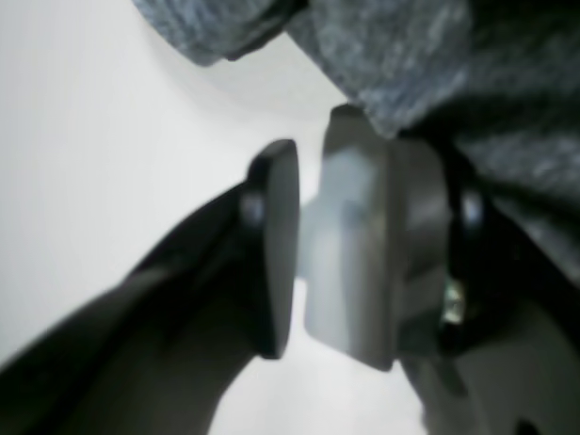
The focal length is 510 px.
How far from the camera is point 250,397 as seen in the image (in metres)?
0.17

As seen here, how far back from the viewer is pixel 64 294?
0.25 metres

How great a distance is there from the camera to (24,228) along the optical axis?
26.5 centimetres

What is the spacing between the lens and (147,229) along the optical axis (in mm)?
183
